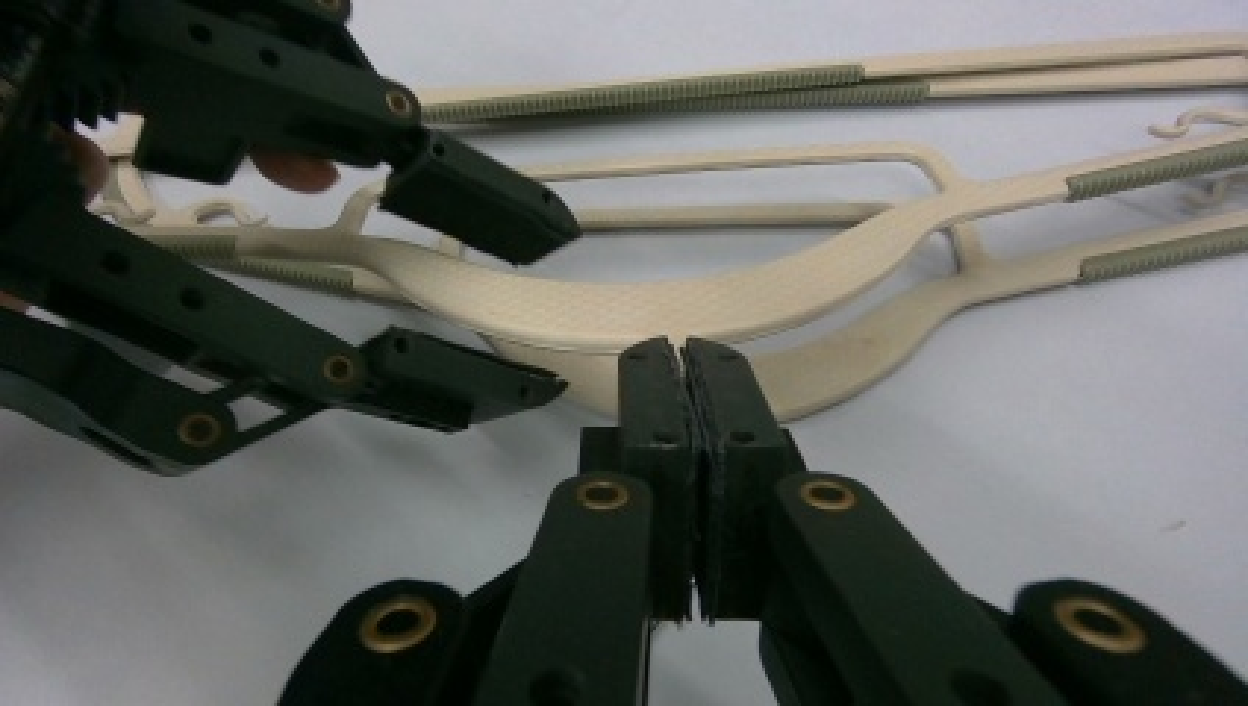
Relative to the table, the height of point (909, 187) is 0 millimetres.
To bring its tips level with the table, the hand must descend 47 millimetres.
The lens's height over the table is 148 millimetres.
